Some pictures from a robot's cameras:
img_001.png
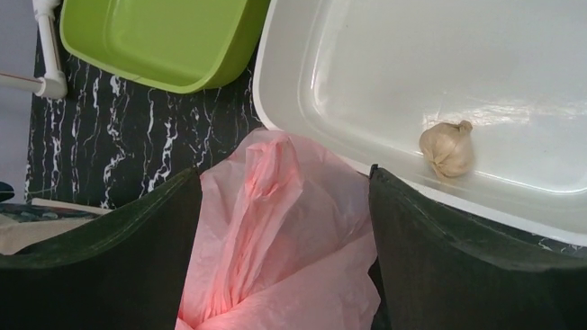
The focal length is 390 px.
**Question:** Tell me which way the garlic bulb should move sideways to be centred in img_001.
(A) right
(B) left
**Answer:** (B) left

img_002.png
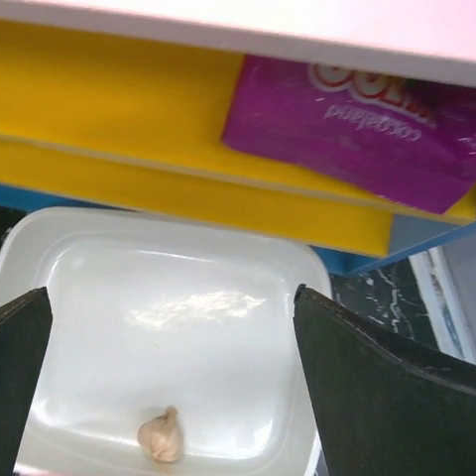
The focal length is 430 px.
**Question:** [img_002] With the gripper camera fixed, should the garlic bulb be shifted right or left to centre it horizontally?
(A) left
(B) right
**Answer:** (B) right

